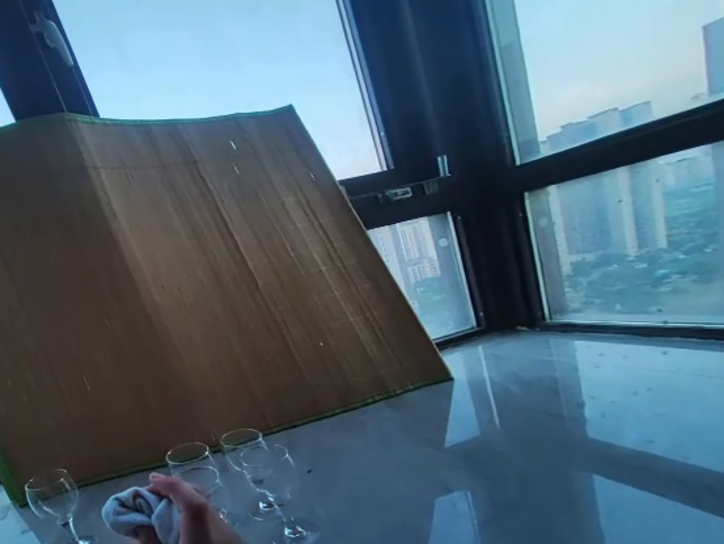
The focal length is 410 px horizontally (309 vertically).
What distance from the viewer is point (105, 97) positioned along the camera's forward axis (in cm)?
82.4

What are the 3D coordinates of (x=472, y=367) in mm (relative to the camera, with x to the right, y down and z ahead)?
(275, 345, 1274)

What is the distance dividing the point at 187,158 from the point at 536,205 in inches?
30.52

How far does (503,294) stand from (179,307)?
32.84 inches

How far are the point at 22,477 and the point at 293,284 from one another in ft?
2.205

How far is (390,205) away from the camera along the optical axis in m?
1.033

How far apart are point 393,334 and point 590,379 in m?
0.615

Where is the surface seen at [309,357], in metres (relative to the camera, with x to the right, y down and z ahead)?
(-0.082, 0.204, 0.767)

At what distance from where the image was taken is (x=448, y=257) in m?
1.236

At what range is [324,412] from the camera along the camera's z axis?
2.444 ft

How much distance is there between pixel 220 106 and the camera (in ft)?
3.038

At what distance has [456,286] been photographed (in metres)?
1.243

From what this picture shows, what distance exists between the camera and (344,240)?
0.928 meters

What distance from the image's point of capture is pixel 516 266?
3.984 feet

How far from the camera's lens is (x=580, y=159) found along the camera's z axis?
1167mm

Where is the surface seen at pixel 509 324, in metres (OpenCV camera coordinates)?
(0.337, 0.189, 1.268)
